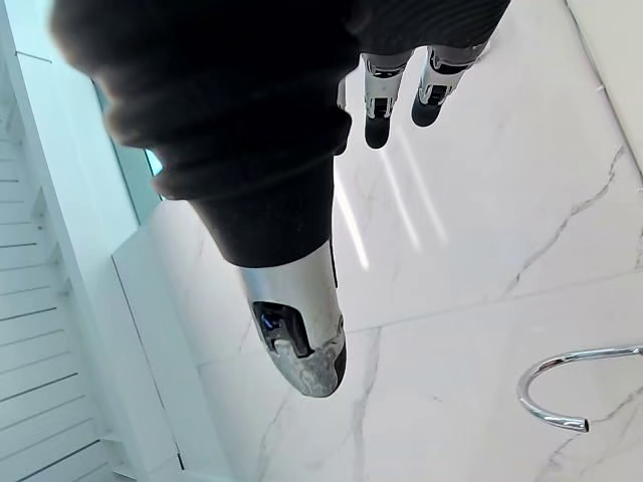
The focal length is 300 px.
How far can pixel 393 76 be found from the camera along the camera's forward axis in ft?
0.45

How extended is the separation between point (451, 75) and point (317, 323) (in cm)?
12.2

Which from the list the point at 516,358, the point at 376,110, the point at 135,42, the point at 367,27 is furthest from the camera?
the point at 516,358

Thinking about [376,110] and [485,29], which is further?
[376,110]

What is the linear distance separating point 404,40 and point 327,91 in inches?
1.54

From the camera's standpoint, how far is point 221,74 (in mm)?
43

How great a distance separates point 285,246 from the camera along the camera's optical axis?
6.2 cm

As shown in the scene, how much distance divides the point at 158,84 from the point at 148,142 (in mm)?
11

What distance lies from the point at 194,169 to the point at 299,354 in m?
0.05

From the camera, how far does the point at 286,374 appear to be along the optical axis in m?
0.09

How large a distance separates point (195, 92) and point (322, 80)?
0.02m

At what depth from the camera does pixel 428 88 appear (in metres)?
0.15

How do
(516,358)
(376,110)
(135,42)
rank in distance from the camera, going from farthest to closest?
(516,358) > (376,110) > (135,42)

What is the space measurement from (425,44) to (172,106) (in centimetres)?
7.2

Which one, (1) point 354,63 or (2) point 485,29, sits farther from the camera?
(2) point 485,29

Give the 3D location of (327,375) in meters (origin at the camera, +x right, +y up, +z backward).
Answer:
(0.004, -0.034, -0.084)

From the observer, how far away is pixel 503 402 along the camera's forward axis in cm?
49.8

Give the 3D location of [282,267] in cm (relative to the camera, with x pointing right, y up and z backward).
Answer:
(-0.7, -0.3, -6.5)

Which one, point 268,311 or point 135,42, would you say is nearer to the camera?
point 135,42

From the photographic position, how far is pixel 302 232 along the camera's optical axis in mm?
62

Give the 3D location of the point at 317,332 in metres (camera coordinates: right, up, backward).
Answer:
(0.001, -0.020, -0.076)

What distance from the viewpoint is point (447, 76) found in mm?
131

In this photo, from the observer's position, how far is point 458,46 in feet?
0.29
